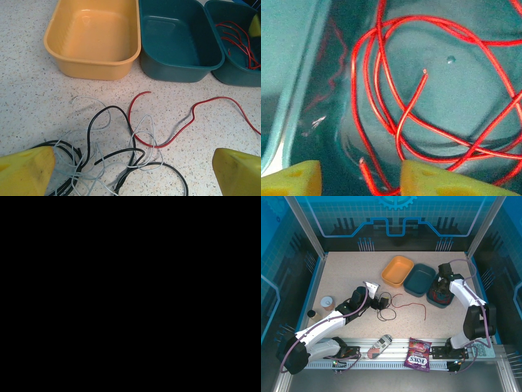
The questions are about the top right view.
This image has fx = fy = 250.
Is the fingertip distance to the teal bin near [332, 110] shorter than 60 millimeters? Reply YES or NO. NO
